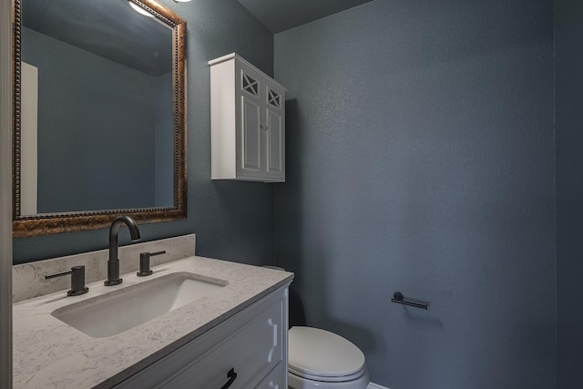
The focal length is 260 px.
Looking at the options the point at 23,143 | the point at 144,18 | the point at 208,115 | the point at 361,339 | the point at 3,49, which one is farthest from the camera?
the point at 361,339

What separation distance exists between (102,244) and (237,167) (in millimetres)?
628

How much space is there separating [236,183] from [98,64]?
81cm

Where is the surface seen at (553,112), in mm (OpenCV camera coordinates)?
(1170, -366, 1156)

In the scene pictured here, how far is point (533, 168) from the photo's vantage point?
1.19 meters

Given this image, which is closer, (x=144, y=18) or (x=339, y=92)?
(x=144, y=18)

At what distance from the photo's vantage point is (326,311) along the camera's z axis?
1.70 meters

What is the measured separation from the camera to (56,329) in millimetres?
574

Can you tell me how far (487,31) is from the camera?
1276 millimetres

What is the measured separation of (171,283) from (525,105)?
1724mm

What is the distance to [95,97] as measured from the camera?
924 mm

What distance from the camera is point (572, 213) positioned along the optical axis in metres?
1.00

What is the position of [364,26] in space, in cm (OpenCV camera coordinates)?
(44, -101, 156)

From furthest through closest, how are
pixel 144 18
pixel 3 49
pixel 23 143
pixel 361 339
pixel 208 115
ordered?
pixel 361 339 → pixel 208 115 → pixel 144 18 → pixel 23 143 → pixel 3 49

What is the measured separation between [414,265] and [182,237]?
4.01 feet

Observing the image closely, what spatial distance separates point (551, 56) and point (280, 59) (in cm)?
147

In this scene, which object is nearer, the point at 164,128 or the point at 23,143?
the point at 23,143

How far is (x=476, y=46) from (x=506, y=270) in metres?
1.11

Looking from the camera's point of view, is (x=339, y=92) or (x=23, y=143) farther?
(x=339, y=92)

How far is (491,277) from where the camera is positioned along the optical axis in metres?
1.28

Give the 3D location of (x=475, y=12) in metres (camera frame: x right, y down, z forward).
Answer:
(0.92, -0.92, 1.30)

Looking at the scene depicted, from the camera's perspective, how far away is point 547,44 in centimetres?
116

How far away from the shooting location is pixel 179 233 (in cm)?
120
